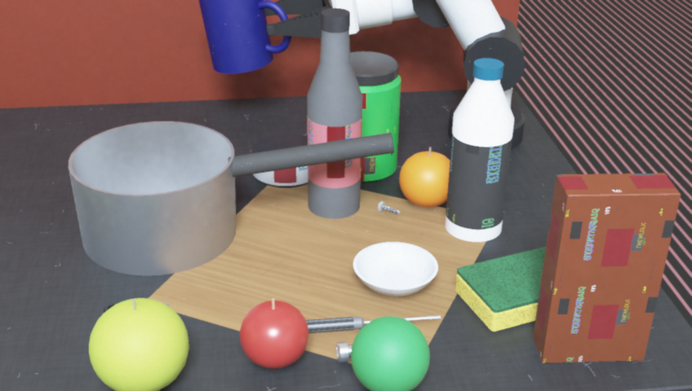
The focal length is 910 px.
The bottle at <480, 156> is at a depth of 93.8 cm.
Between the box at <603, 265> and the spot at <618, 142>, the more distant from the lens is the spot at <618, 142>.
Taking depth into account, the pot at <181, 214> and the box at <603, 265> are 40.4 cm apart.
